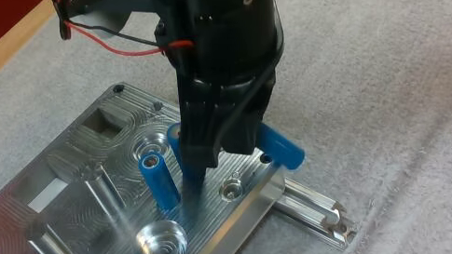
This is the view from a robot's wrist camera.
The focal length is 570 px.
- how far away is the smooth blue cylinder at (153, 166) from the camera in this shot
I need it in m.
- It's about 0.383 m away.
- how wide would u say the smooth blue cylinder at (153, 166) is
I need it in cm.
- About 1.8 cm across.
